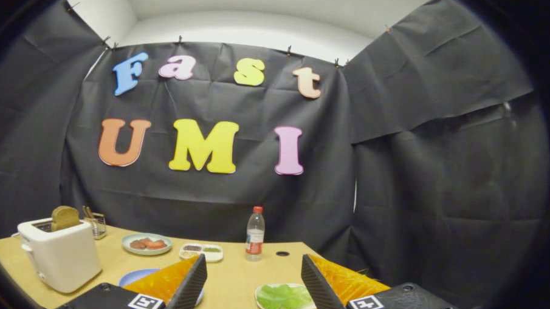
Looking at the surface at x=199, y=118 and the surface at x=329, y=96, the camera sits closer to the surface at x=199, y=118.
Of the surface at x=357, y=225 and the surface at x=231, y=30, the lower depth value goes to the surface at x=357, y=225.
The distance from the camera to the surface at x=231, y=132 is 105.2 centimetres.
